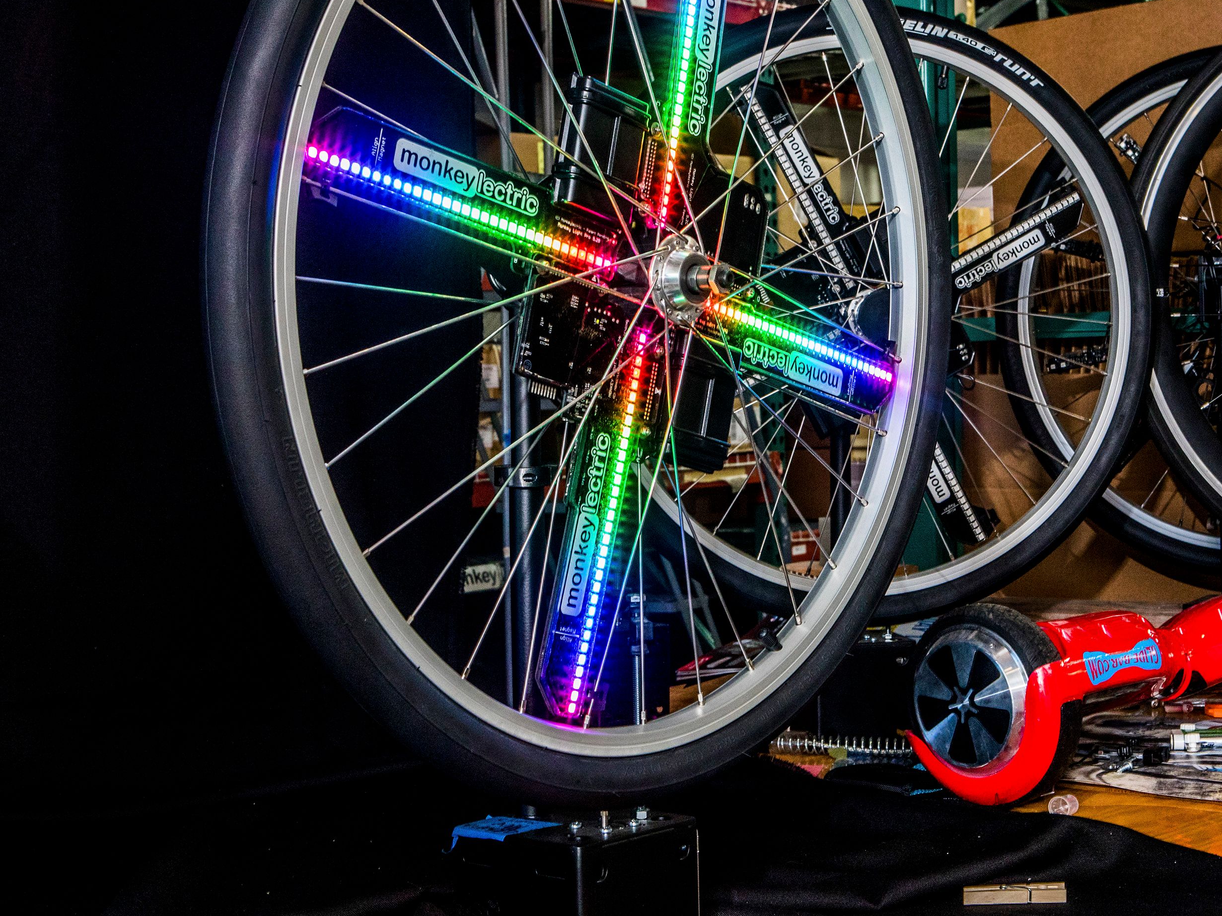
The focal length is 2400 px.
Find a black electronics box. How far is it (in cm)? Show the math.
Location: (866, 689)
Opposite edges: (819, 736), (915, 640)
Size in the image = sqrt((915 - 819)**2 + (736 - 640)**2) = 136 px
Actual size ~ 11.7 cm
Depth = focal length * actual size / size in the image = 2400 * 11.7 / 136 = 206.5 cm
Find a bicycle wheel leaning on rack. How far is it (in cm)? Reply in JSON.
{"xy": [565, 277], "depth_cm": 166.4}
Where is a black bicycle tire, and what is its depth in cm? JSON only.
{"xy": [249, 270], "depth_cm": 144.6}
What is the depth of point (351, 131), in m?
1.524
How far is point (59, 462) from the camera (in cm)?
180.8
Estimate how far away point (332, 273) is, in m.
1.992
